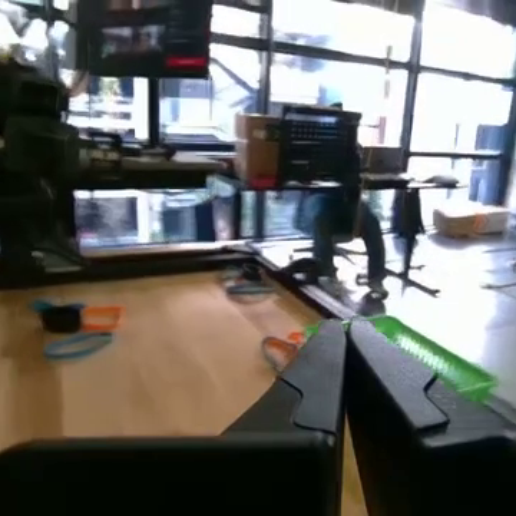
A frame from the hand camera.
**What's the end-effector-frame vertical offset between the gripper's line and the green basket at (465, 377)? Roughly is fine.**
0.19 m down.

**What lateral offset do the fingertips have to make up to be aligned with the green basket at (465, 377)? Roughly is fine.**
0.13 m to the right.

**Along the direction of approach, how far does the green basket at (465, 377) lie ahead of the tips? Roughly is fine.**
0.25 m.

